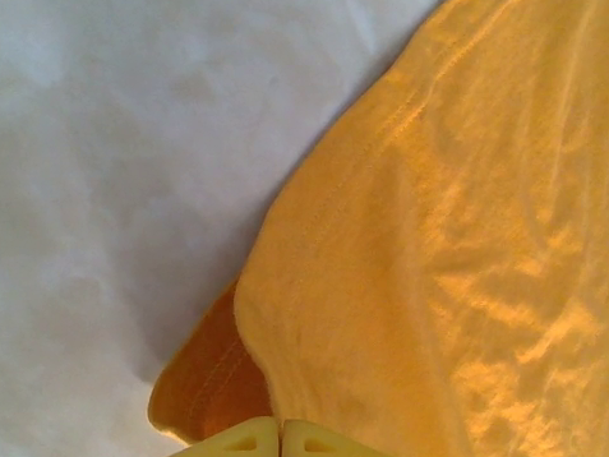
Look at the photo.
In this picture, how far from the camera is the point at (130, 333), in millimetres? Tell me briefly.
That's 144 millimeters.
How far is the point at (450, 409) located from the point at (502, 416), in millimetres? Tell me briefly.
Roughly 37 millimeters.
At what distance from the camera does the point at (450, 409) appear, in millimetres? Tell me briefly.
I'd say 208 millimeters.
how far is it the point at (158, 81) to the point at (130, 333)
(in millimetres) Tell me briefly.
Roughly 75 millimeters.
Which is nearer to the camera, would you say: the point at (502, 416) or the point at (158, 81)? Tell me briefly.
The point at (158, 81), I think.
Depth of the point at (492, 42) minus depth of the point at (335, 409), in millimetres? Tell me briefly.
By about 44 millimeters.
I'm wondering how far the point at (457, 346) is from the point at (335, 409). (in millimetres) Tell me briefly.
approx 65 millimeters
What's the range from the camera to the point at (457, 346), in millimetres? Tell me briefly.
211 millimeters or so.
